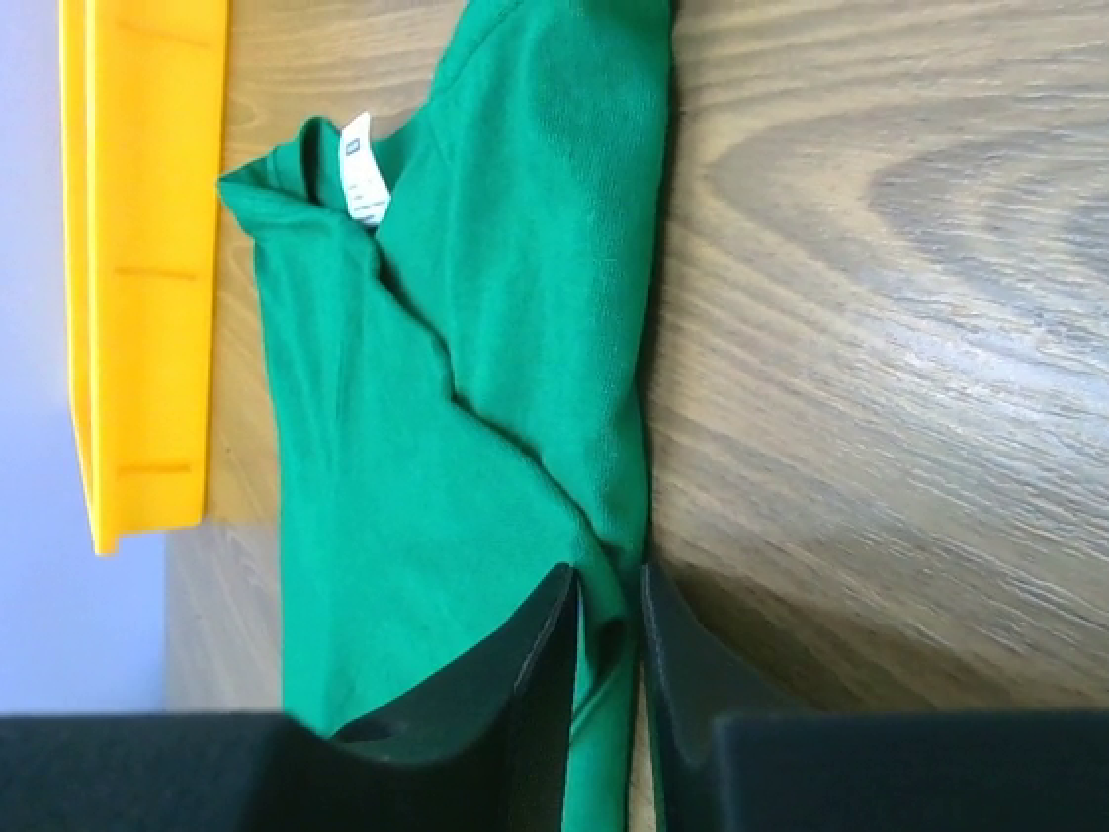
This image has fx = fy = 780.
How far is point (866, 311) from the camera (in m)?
0.11
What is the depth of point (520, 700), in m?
0.09
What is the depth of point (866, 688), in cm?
11.7
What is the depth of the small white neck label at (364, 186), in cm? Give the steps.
Physical size ≈ 3.1 cm
Endpoints: (349, 123), (374, 228)
Size in pixels = √((374 − 349)² + (228 − 123)²) = 108 px
Depth = focal length × physical size / size in pixels = 780 × 3.1 / 108 = 22.4 cm
